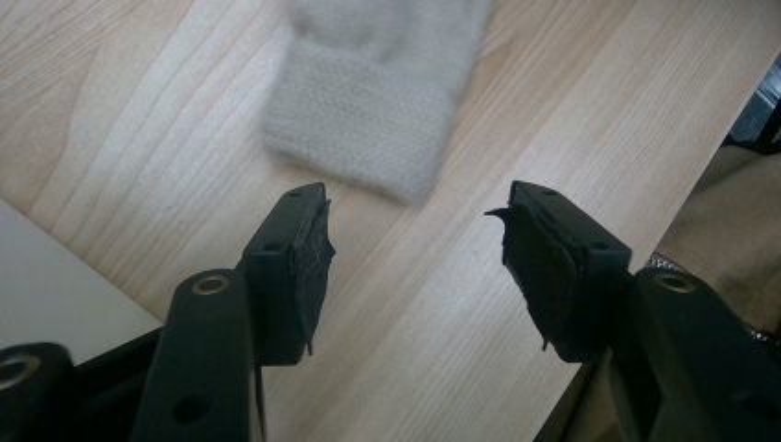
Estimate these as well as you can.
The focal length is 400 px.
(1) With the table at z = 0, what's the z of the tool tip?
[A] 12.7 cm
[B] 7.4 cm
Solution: B
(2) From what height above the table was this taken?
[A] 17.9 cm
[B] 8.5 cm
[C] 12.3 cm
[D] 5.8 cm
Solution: A
